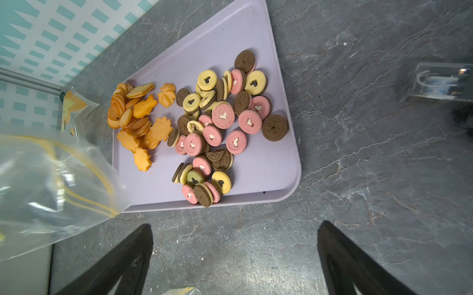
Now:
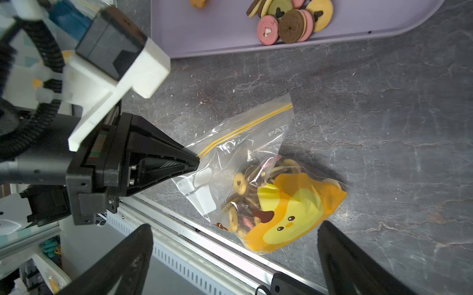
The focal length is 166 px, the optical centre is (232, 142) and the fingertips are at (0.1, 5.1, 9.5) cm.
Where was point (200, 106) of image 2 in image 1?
[152, 256]
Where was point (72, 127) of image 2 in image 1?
out of view
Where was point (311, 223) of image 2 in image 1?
out of view
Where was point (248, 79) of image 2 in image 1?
[187, 230]
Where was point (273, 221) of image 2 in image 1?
out of view
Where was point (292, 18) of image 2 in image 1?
[199, 191]
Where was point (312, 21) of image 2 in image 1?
[215, 191]
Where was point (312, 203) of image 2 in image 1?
out of view
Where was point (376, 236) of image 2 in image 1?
out of view
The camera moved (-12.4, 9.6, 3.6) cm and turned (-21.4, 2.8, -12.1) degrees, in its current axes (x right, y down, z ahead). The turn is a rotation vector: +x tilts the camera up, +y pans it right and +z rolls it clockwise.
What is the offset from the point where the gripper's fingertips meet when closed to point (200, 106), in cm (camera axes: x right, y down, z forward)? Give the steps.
In image 1: (152, 256)
Lens distortion: small
Corrected for the turn = (152, 256) rotated by (21.4, -2.8, 12.1) degrees = (140, 166)
Disparity in x = 140 − 200 = -60 px
Pixels from centre = 140 − 232 = -92 px
Depth = (focal length × move right − pixels from centre × move ahead) / disparity = (166 × (-12.4) − (-92) × 3.6) / (-60) = (-2058.4 − (-331.2)) / (-60) = -1727.2 / (-60) = 28.8 cm
Right of the camera ≈ -5.6 cm
Down from the camera ≈ -5.9 cm
Offset = (right, down, depth) − fingertips = (-5.6, -5.9, 28.8) − (0.1, 5.1, 9.5) = (-5.7, -11.0, 19.3) cm
Between the fingers? no
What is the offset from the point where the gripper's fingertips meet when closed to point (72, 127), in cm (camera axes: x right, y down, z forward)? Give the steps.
In image 1: out of view, so can't triangulate
Estimated depth ≈ 13.8 cm
Right of the camera = (x − centre x) × depth / focal length = (72 − 232) × 13.8 / 166 = -13.3 cm
Down from the camera = (y − centre y) × depth / focal length = (127 − 142) × 13.8 / 166 = -1.2 cm
Offset = (right, down, depth) − fingertips = (-13.3, -1.2, 13.8) − (0.1, 5.1, 9.5) = (-13.4, -6.3, 4.3) cm
Between the fingers? no
